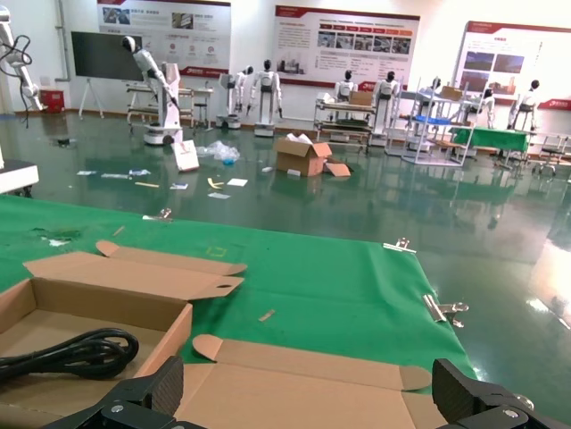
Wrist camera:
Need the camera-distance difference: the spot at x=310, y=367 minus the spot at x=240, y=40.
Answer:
-639 centimetres
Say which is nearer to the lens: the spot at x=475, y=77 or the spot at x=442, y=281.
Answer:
The spot at x=442, y=281
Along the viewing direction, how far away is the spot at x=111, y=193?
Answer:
341 centimetres
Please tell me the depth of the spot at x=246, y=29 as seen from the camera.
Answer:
677 centimetres
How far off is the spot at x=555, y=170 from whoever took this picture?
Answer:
615 centimetres
